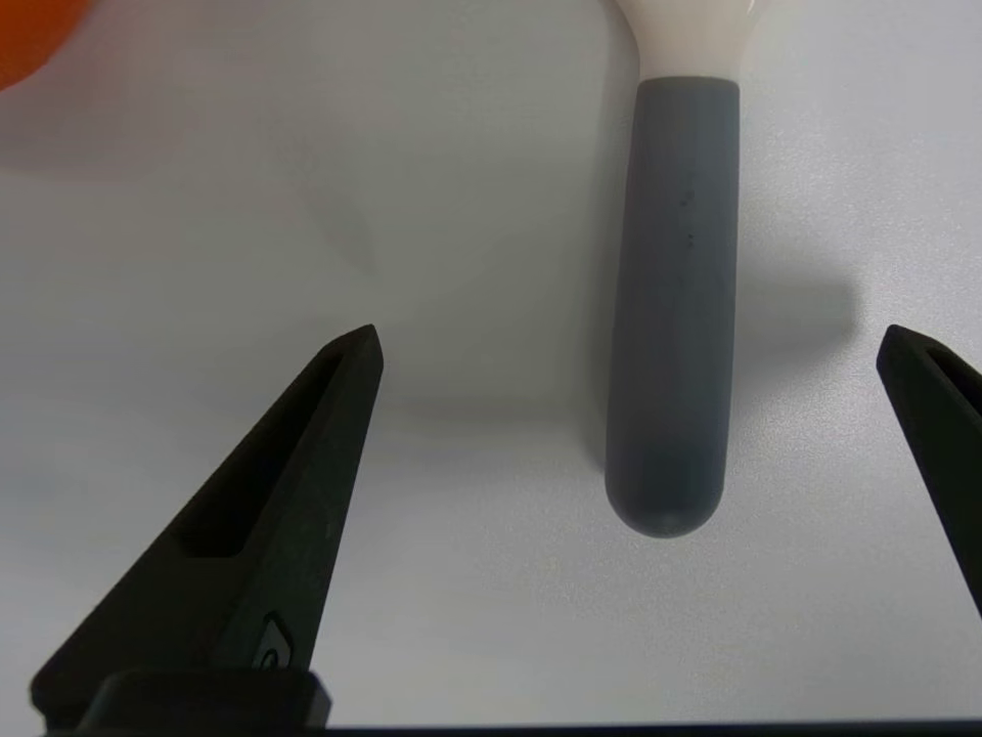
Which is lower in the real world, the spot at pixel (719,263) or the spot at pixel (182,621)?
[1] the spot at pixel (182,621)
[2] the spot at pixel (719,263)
[2] the spot at pixel (719,263)
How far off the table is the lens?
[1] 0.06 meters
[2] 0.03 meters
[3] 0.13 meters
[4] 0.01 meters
[3] 0.13 meters
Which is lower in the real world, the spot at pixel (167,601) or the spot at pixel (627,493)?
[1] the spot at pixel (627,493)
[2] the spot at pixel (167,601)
[1] the spot at pixel (627,493)
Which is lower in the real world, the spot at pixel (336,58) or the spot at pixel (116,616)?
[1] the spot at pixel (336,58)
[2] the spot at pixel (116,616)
[1] the spot at pixel (336,58)
